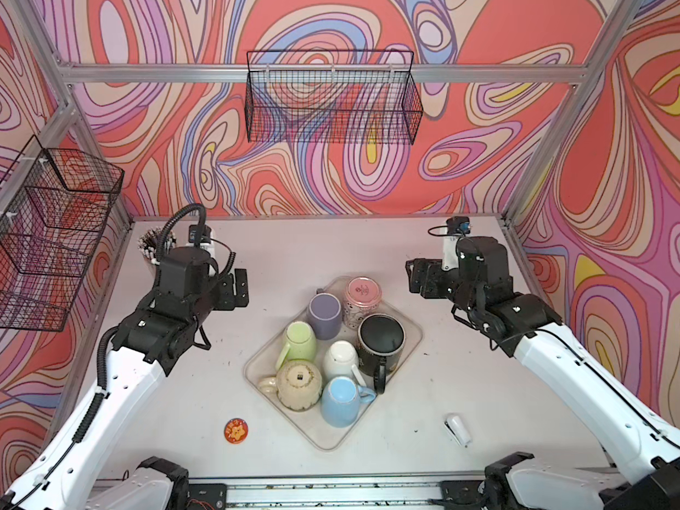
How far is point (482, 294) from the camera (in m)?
0.578
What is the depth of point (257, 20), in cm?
85.0
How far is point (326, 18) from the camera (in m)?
0.854
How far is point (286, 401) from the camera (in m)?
0.821
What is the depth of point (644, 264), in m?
0.783
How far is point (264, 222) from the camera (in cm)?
127.0
